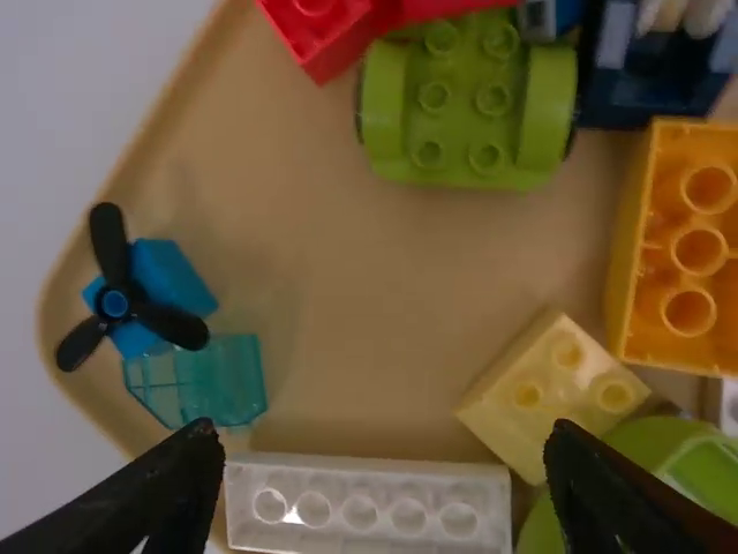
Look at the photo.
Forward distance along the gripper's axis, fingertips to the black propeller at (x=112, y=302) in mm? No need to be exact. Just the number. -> 62
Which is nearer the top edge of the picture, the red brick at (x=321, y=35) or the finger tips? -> The red brick at (x=321, y=35)
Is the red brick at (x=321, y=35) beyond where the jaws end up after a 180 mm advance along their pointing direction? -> No
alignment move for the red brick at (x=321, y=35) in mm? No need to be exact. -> 19 left / 80 up
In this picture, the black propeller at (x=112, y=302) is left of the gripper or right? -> left
